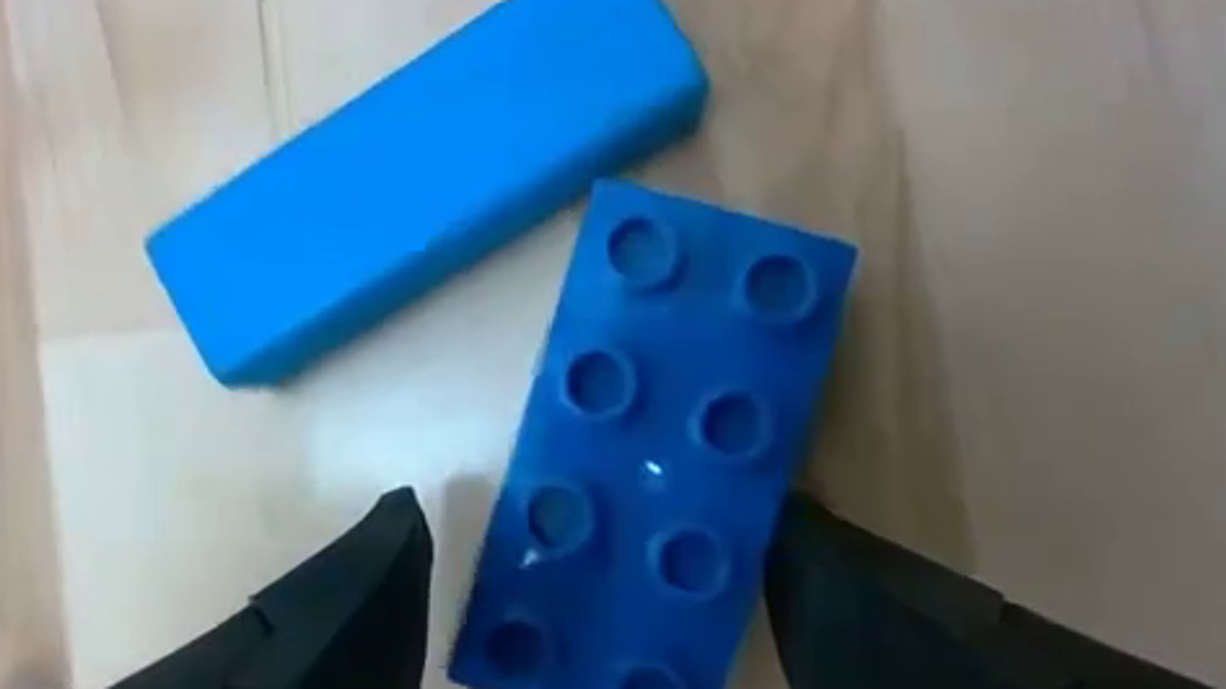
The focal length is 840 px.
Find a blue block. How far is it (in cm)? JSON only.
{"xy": [563, 86], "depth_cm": 10.7}
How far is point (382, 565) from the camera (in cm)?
8.3
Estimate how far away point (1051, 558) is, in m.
0.110
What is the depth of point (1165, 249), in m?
0.110
